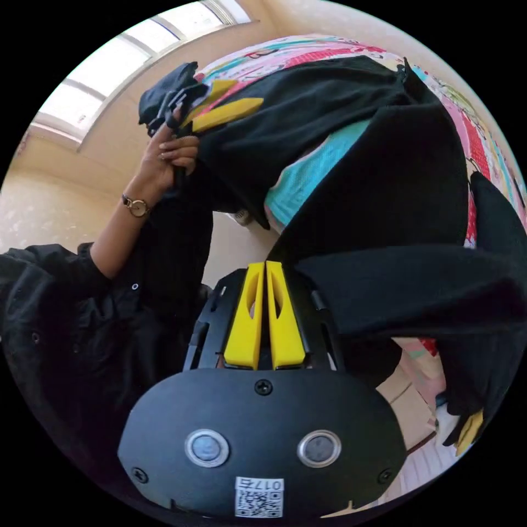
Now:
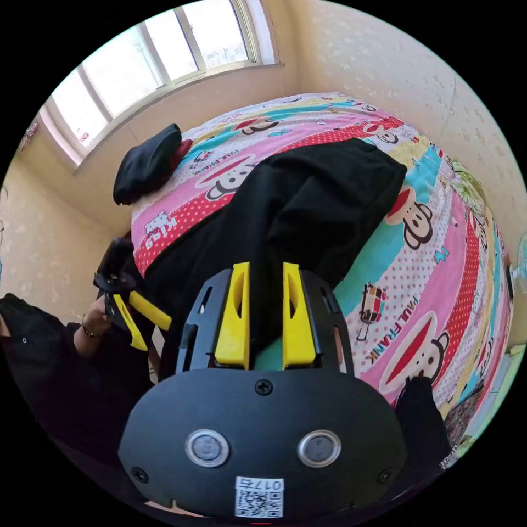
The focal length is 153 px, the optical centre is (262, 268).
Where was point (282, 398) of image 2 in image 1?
on the gripper
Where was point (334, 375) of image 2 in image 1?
on the gripper
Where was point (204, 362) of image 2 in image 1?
on the gripper
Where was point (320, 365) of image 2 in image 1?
on the gripper
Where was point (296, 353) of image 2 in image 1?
on the gripper
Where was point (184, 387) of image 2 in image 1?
on the gripper
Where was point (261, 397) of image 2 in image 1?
on the gripper
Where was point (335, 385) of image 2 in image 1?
on the gripper
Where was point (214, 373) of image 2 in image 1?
on the gripper
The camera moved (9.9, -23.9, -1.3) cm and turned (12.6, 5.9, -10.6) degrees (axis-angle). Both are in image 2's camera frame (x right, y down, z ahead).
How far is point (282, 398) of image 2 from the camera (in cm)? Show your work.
Match in image 1: it moves with the camera, so can't triangulate
Depth by eye ≈ 4.1 cm
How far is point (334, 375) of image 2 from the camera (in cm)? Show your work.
Match in image 1: it moves with the camera, so can't triangulate
Depth by eye ≈ 4.6 cm
